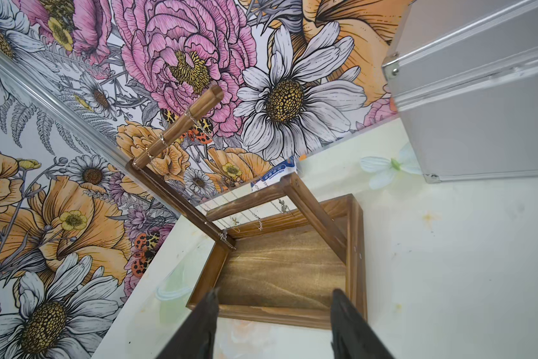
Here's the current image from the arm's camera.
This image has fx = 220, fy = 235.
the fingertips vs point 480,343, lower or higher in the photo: higher
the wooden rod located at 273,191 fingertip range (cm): 13
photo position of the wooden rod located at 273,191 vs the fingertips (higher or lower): higher
